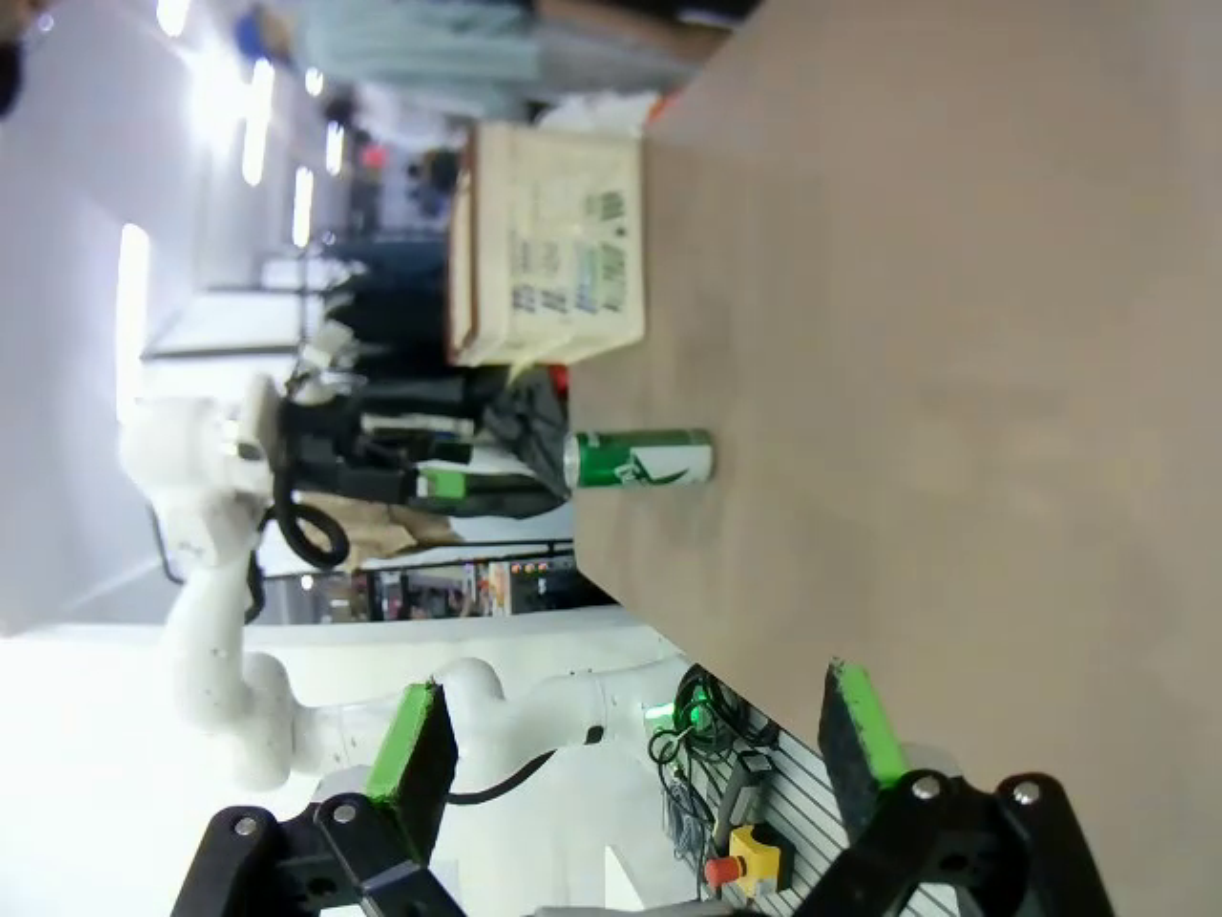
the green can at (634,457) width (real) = 49 mm
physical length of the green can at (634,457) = 137 mm
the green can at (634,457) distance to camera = 627 mm
